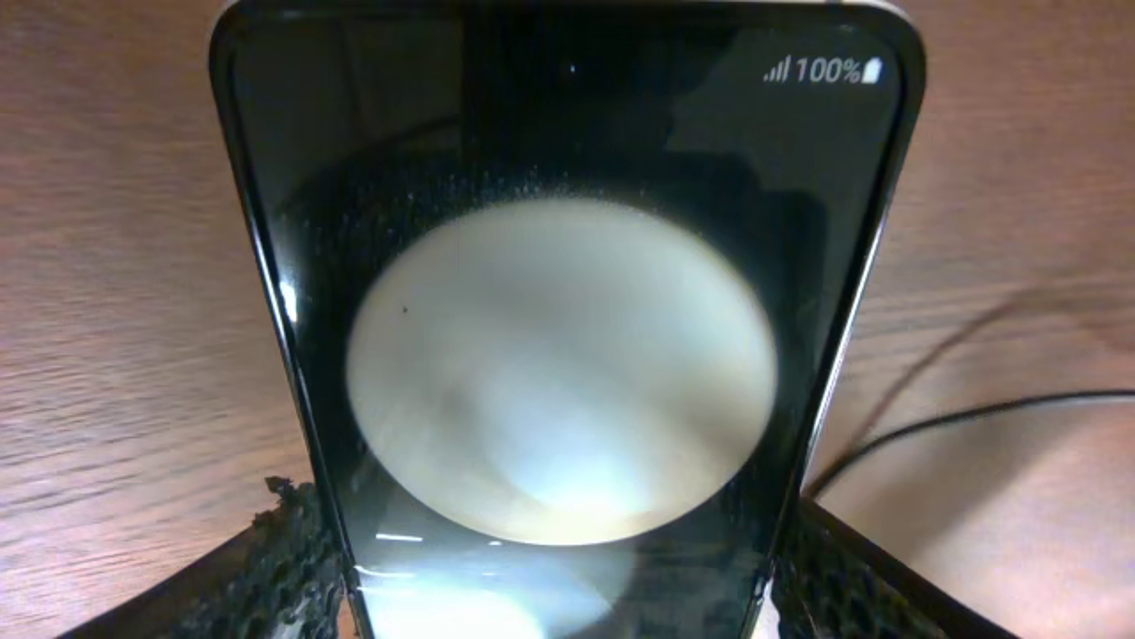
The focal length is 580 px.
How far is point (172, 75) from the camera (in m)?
0.14
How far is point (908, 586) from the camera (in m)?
0.07
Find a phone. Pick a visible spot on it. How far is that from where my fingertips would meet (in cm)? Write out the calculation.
Where the fingertips would meet: at (562, 524), depth ≈ 9.5 cm
Phone: at (564, 187), depth ≈ 6.5 cm
Forward = object depth - fingertip depth = 6.5 - 9.5 = -3.0 cm
Right of the fingertips ≈ 0.1 cm
Down from the fingertips ≈ -4.9 cm
Straight-line distance = sqrt(forward^2 + right^2 + down^2) = sqrt((-3.0)^2 + 0.1^2 + (-4.9)^2) = 5.7 cm
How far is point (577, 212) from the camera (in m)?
0.07
